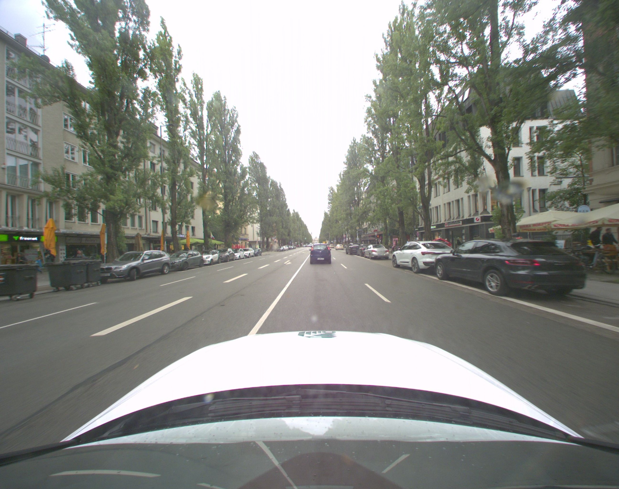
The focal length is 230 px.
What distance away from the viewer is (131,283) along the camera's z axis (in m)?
11.7

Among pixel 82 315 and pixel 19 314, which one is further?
pixel 19 314

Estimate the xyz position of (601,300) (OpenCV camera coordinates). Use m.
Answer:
(7.01, 1.39, 5.65)

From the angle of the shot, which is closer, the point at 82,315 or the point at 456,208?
the point at 82,315

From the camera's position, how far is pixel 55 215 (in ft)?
68.6

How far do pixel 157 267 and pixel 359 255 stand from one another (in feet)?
68.4

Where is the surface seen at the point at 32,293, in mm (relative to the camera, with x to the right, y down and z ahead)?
(-10767, 1887, 8861)

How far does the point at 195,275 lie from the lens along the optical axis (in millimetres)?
14052

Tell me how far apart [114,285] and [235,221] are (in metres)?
33.3

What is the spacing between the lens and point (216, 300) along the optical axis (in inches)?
259

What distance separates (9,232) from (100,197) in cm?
668

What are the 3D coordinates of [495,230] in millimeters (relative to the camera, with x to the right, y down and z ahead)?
(10003, -678, 12763)

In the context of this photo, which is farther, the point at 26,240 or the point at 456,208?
the point at 456,208

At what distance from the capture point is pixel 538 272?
225 inches

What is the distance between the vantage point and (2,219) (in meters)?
17.2

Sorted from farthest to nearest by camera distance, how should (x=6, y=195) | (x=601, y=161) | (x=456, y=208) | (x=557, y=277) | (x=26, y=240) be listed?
1. (x=456, y=208)
2. (x=26, y=240)
3. (x=6, y=195)
4. (x=601, y=161)
5. (x=557, y=277)

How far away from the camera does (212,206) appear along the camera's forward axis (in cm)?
3440

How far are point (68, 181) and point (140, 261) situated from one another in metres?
9.90

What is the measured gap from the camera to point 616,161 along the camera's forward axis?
13212 mm

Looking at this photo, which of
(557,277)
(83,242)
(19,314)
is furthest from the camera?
(83,242)

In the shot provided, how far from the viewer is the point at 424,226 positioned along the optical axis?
22.2 meters

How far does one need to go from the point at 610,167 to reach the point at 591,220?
6.74 metres

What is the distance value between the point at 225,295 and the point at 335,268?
813 centimetres
